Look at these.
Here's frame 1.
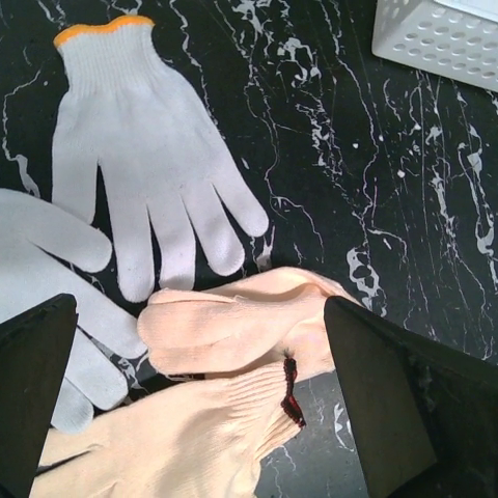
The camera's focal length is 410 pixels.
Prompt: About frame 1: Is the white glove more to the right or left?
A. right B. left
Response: B

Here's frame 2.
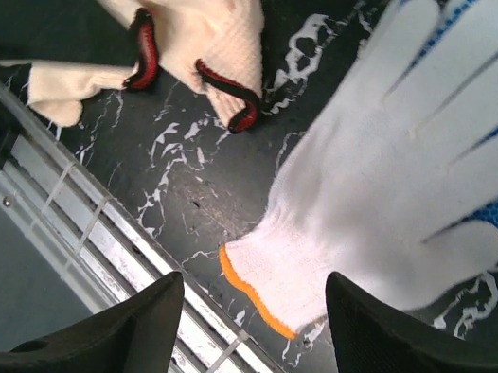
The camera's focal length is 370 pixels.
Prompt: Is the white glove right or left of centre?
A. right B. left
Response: A

